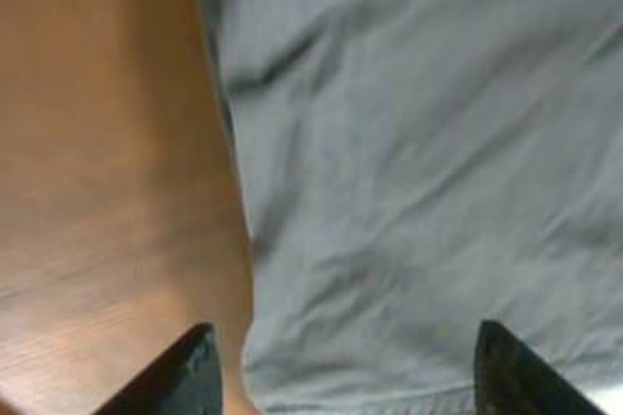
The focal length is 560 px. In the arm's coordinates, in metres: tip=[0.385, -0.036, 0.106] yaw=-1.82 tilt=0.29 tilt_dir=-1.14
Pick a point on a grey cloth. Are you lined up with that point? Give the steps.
Grey cloth: at (560, 35)
Going straight down, the gripper lands at: (275, 160)
Gap right in the picture: about 0.115 m
Gap up in the picture: about 0.046 m
Picture right, in the arm's axes = (cos(yaw), sin(yaw)) = (cos(-1.82), sin(-1.82)) = (-0.247, -0.969)
Picture up, in the arm's axes = (-sin(yaw), cos(yaw)) = (0.969, -0.247)
Move = gap right * picture right + gap up * picture up = 0.115 * (-0.247, -0.969) + 0.046 * (0.969, -0.247) = (0.016, -0.123) m
New position = tip + move = (0.385, -0.036) + (0.016, -0.123) = (0.401, -0.159) m
Distance to move = sqrt(0.016^2 + (-0.123)^2) = 0.124 m
Lined up (within 0.02 m)? 0.124 >= 0.02, so no
